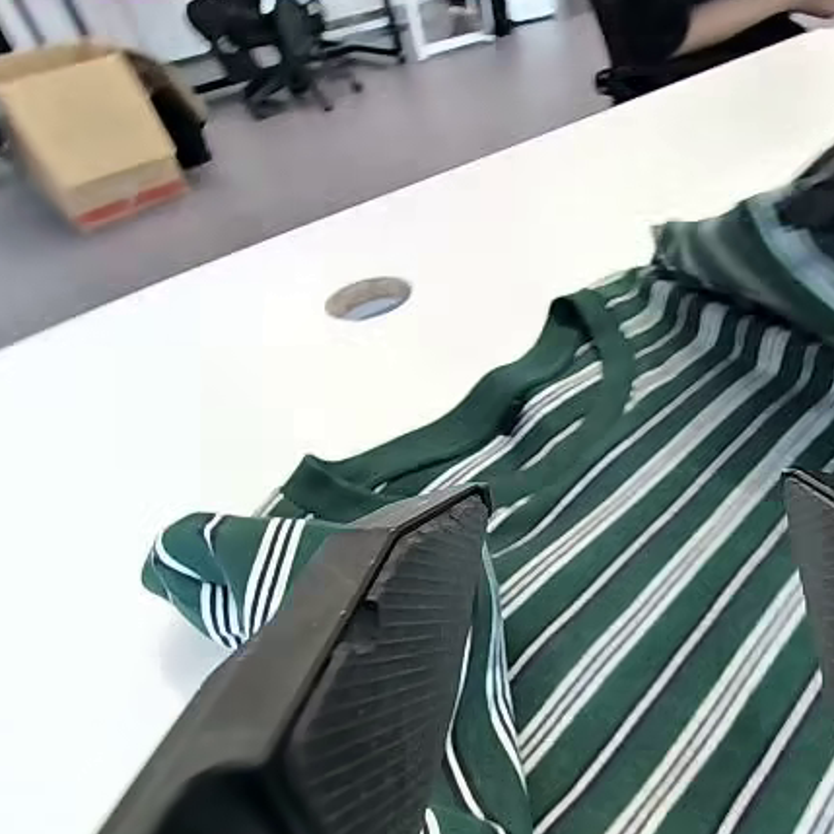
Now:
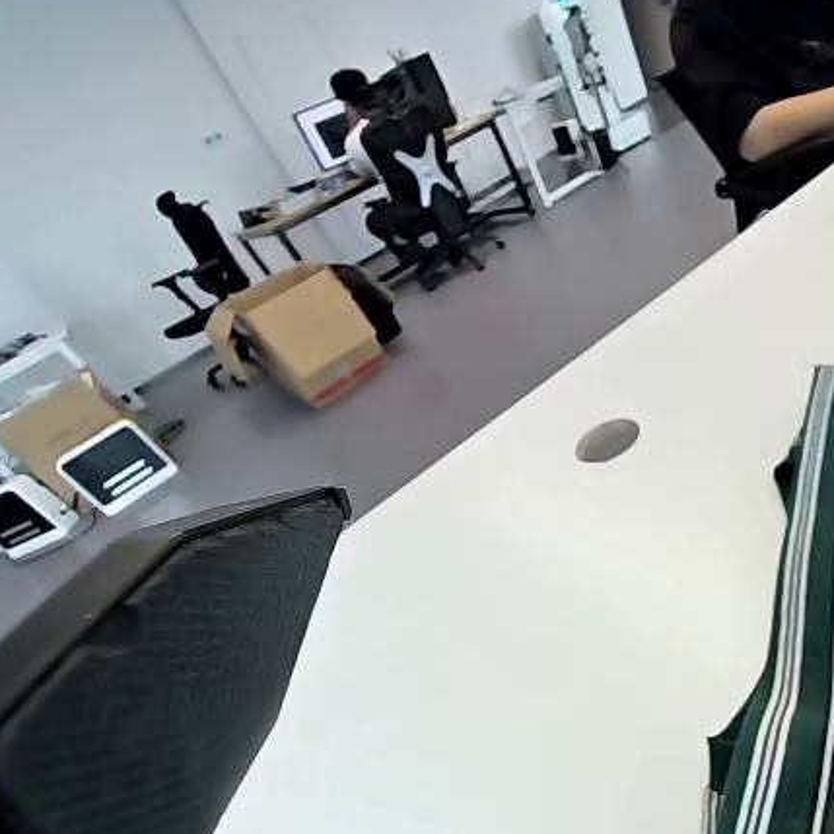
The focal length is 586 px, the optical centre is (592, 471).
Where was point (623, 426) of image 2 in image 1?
[393, 286]
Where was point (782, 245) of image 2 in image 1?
[626, 136]
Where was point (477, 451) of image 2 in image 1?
[207, 285]
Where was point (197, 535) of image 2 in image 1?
on the gripper
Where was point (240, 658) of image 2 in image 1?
on the gripper
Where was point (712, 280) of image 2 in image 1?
[545, 154]
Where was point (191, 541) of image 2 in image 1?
on the gripper
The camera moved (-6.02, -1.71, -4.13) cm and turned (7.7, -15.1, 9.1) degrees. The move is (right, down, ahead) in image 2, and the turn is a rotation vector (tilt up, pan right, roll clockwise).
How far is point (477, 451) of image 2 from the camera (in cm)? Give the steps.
In image 1: (207, 285)
Lens distortion: small
Without the rotation = (207, 285) rotated by (-7.7, 15.1, -9.1) degrees = (391, 428)
Disparity in x = 391 - 477 = -86 px
Pixels from centre = 391 - 592 = -201 px
Depth = (focal length × move right - pixels from centre × move ahead) / disparity = (586 × (-6.02) - (-201) × (-4.13)) / (-86) = (-3527.72 - 830.13) / (-86) = -4357.85 / (-86) = 50.7 cm
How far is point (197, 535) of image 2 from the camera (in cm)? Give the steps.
In image 1: it moves with the camera, so can't triangulate
Depth by eye ≈ 6.7 cm
